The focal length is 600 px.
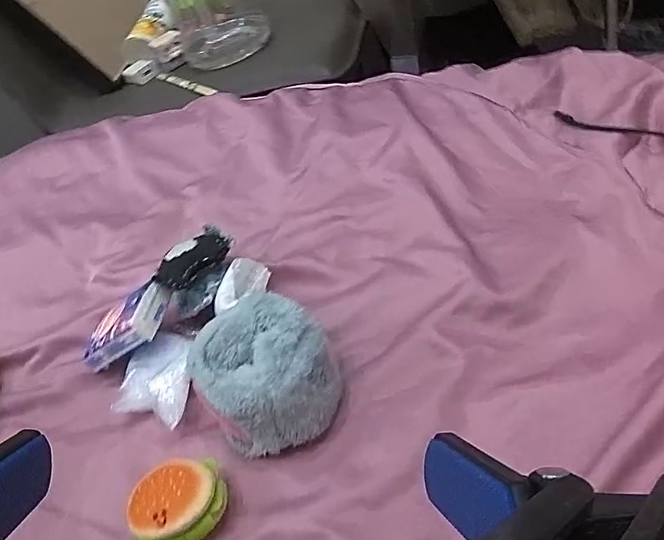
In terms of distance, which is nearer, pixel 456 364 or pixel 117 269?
pixel 456 364

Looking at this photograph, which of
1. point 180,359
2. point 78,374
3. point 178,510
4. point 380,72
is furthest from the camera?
point 380,72

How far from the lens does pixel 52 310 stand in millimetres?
489

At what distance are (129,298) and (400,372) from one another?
20.4cm

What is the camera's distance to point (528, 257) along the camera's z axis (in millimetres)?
384

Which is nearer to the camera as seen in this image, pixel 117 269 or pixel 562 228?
pixel 562 228

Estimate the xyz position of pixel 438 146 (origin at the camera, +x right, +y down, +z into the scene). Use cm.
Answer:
(8.4, -9.5, 45.6)

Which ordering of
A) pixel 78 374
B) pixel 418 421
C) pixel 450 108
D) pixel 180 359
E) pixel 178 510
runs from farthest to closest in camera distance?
pixel 450 108 → pixel 78 374 → pixel 180 359 → pixel 418 421 → pixel 178 510

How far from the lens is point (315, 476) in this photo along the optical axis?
324 millimetres

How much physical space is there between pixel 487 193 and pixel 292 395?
215 millimetres

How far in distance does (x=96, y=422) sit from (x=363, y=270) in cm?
21.9

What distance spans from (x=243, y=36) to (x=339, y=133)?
1.002ft

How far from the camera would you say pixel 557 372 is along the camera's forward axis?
331 millimetres

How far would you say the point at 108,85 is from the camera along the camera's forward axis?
79.4 centimetres

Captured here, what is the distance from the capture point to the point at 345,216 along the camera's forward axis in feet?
1.479

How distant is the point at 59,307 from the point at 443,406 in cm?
34.4

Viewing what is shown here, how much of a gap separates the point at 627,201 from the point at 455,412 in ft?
0.649

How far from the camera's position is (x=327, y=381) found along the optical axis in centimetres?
33.0

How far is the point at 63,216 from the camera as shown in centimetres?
56.1

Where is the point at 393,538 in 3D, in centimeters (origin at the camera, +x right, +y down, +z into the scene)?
(3.6, 13.8, 29.1)

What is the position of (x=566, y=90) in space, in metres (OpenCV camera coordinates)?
(0.200, -0.149, 0.464)

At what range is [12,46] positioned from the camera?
2.359ft
